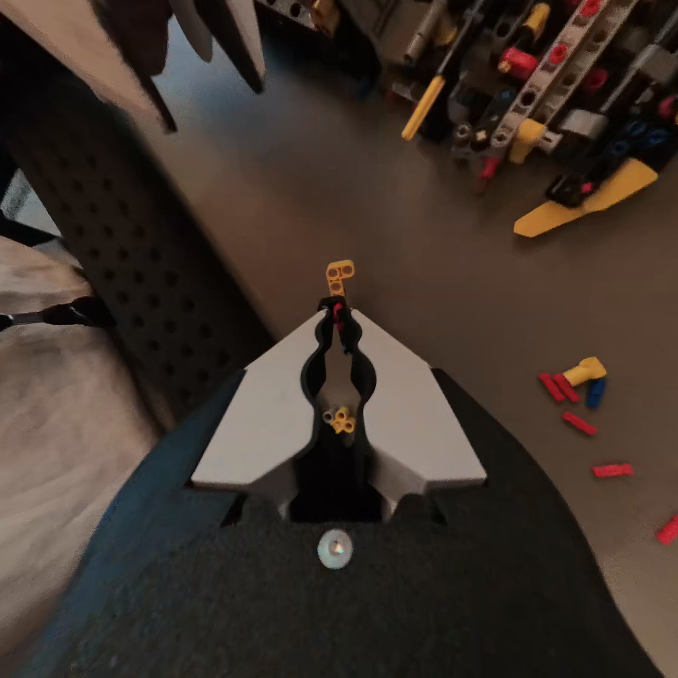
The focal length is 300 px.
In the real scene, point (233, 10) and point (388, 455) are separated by 11.9 cm, point to point.
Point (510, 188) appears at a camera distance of 15.0 cm.
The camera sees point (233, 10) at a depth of 7.9 cm.
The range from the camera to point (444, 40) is 13.9 cm.
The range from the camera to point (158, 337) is 21.5 cm.
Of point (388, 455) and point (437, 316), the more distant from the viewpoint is point (437, 316).
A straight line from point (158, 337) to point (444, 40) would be 23.8 cm long.
